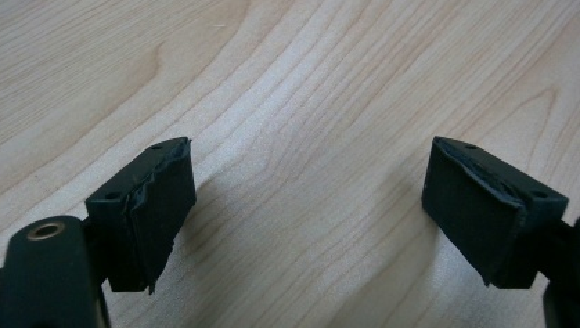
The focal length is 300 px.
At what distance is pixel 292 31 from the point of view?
134mm

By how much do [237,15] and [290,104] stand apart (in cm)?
5.4

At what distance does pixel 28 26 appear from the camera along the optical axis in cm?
13.3

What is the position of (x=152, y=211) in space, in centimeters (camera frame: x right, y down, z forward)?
(-3.1, 1.1, 6.8)

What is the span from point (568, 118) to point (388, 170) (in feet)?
0.254

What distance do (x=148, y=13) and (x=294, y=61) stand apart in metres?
0.073

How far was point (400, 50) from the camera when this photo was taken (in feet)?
0.427

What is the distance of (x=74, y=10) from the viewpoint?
138 mm

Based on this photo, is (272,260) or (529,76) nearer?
(272,260)

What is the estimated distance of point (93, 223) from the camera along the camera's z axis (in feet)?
0.202

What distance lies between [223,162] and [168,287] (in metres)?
0.044

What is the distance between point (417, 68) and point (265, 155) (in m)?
0.075

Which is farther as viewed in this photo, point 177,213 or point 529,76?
point 529,76

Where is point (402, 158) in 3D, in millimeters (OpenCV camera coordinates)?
(41, -2, 110)

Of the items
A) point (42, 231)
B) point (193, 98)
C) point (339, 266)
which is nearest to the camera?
point (42, 231)

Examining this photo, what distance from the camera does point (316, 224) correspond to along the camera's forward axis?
0.100 m

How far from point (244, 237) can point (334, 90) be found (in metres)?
0.067

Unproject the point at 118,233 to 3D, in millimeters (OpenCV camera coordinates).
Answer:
(-35, 14, 61)

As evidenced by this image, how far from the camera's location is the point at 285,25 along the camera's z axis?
0.135 meters

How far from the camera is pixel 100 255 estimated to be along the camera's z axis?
0.061 m

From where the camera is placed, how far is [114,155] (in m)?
0.109

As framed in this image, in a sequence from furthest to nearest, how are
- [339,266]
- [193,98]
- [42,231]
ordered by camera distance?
[193,98], [339,266], [42,231]

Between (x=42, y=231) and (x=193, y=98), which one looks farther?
(x=193, y=98)
